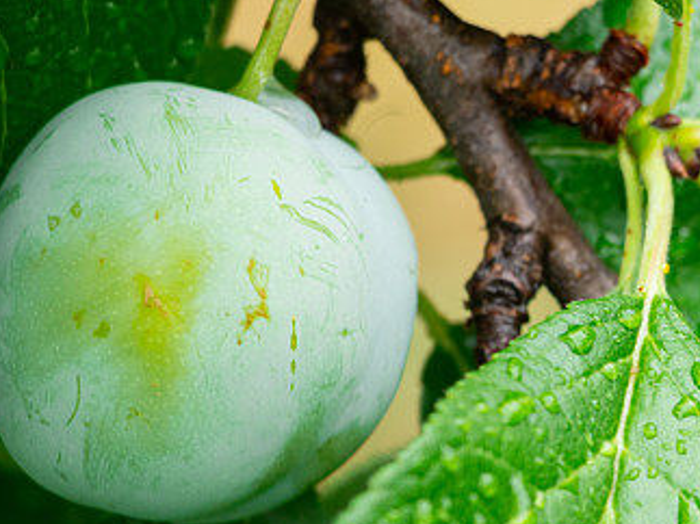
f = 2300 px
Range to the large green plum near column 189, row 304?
roughly 7 inches
